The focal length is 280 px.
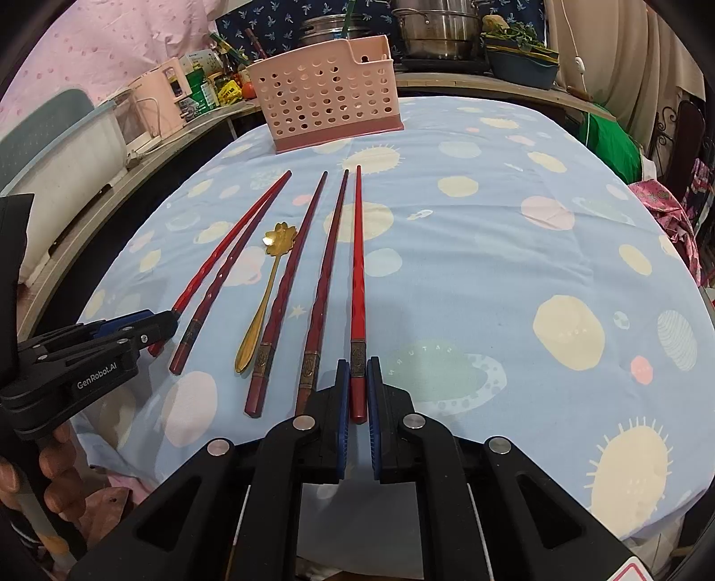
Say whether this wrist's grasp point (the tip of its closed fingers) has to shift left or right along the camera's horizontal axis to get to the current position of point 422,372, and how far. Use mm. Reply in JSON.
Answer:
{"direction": "right", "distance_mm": 28}

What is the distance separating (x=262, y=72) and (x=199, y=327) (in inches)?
12.56

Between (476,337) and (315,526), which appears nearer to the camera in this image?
(315,526)

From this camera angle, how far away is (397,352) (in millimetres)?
131

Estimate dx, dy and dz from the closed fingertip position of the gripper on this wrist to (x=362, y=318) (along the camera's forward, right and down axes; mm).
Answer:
(16, 0, -27)

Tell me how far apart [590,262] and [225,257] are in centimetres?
27.8

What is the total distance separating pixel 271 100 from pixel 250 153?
12.3 cm

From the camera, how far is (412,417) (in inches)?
2.88

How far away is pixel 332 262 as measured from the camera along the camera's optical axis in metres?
0.178

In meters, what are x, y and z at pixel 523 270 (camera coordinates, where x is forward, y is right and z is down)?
(0.145, 0.098, -0.018)

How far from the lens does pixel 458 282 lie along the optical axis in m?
0.150

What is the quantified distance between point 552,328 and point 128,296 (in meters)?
0.352

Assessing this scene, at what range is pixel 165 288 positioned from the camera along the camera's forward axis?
0.663 feet

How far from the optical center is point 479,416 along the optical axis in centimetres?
10.4

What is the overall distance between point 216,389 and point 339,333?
77mm

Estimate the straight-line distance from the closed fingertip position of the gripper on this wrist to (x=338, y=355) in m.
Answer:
0.016

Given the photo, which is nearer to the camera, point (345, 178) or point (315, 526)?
point (315, 526)

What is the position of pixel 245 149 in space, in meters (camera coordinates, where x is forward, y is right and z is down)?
(0.417, -0.206, -0.274)

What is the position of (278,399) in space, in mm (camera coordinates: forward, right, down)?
(126, -40, 49)

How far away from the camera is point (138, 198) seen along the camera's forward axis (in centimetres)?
46.3

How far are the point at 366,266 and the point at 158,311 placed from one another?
174 millimetres

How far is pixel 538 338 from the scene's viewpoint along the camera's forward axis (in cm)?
11.9

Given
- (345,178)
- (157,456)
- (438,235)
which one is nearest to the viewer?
(157,456)

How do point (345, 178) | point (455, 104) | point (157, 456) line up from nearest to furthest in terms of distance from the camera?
point (157, 456) < point (345, 178) < point (455, 104)

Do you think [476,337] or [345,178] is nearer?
[476,337]

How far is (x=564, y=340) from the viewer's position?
0.114 m

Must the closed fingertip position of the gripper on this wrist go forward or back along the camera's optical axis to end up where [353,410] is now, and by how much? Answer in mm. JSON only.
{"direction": "back", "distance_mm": 20}
